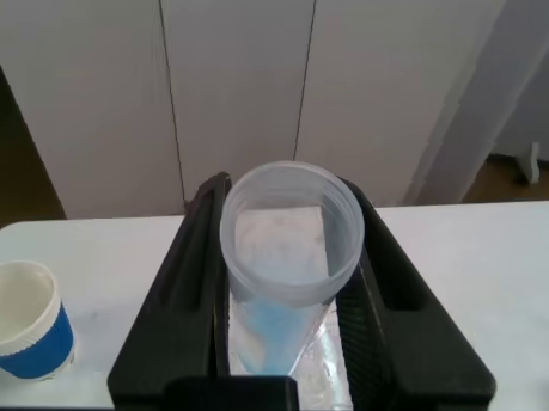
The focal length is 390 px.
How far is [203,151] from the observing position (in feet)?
4.185

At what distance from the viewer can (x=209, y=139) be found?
1.242 metres

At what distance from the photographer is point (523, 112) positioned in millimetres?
1565

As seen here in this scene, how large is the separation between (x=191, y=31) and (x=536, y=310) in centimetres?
93.4

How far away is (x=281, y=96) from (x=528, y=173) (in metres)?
1.122

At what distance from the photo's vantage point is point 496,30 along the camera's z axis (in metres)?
1.028

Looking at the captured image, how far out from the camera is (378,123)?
1083 millimetres

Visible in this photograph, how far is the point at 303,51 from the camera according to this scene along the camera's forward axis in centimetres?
107.5

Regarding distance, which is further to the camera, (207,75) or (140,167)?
(140,167)

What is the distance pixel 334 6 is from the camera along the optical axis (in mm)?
948

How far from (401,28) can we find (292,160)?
0.558 m

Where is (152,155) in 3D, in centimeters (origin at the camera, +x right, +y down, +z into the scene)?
(-39.5, -16.0, 121.7)

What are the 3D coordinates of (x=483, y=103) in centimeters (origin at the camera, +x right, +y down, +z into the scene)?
(59.0, -29.1, 114.8)

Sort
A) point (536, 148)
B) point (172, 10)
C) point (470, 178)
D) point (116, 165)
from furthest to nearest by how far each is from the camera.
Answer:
point (536, 148) > point (470, 178) > point (116, 165) > point (172, 10)

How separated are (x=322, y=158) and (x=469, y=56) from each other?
50.5 centimetres

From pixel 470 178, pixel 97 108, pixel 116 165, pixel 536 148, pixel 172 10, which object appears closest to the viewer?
pixel 172 10

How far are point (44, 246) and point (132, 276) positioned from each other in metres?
0.118

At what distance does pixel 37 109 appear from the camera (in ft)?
3.128

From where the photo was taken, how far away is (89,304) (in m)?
0.378

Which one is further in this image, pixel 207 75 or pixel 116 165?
pixel 116 165

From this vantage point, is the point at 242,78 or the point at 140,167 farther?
the point at 140,167

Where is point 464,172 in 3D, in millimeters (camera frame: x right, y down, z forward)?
(609, -106, 1302)

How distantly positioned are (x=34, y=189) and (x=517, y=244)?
5.575ft
